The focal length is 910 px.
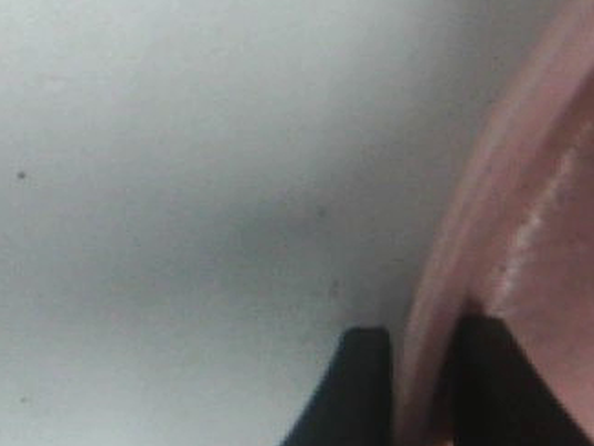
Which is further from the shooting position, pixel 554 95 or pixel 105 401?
pixel 105 401

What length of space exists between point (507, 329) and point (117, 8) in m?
0.060

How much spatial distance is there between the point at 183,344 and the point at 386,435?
0.035 metres

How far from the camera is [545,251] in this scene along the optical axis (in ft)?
0.385

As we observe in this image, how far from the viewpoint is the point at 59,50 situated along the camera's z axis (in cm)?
10.8

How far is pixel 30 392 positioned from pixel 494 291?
0.064 metres

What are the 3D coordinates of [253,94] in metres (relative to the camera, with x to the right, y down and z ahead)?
(-0.005, -0.016, 0.111)

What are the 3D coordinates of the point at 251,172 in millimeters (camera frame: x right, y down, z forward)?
(-6, -6, 116)

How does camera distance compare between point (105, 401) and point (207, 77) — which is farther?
point (105, 401)

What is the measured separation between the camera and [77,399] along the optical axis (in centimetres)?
13.2

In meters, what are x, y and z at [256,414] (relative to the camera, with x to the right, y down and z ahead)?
(-0.005, 0.027, 0.134)

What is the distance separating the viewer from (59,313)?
0.411 ft

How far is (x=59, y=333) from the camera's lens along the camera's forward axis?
12.7 cm

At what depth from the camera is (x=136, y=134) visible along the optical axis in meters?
0.113

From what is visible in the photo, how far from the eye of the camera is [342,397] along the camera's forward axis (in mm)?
98

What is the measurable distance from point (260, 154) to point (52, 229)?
2.8 centimetres

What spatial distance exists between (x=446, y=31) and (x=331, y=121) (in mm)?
18

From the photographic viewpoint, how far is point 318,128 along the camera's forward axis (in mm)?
113

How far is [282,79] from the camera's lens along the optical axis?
0.110 m
